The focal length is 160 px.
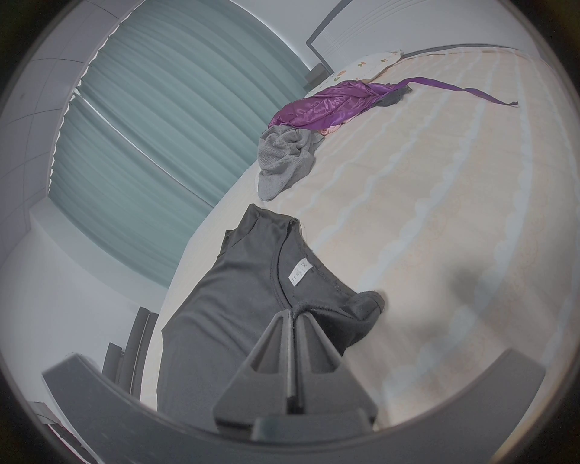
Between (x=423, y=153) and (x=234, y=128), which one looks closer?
(x=423, y=153)

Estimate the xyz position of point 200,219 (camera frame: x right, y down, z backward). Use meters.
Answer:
(-0.992, -0.142, -1.594)

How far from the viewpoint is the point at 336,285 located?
0.137 m

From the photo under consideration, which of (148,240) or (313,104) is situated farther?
(148,240)

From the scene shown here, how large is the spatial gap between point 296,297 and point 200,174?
1639 millimetres

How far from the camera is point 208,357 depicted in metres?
0.191

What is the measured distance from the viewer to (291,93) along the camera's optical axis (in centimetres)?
120.6

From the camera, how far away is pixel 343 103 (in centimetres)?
33.5

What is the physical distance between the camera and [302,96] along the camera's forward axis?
1249 mm

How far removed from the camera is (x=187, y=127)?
3.669 feet

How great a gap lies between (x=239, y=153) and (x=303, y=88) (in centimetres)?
92.4

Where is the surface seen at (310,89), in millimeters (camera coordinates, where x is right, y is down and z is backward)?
(204, -1414, -1213)

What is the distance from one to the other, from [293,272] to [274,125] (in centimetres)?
40.8

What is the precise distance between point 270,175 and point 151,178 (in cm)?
171.4

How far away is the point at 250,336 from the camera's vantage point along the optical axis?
6.67 inches

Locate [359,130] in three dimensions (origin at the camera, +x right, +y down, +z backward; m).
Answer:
(0.147, -0.214, -0.277)

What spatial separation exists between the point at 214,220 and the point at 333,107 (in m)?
0.812

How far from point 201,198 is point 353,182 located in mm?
1661

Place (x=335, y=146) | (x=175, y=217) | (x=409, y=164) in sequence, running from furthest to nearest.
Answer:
(x=175, y=217) → (x=335, y=146) → (x=409, y=164)

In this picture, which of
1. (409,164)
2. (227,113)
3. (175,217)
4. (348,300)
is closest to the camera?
(348,300)

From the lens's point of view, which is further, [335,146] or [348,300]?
[335,146]

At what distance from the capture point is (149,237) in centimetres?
155.5

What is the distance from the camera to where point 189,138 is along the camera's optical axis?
118.1 centimetres
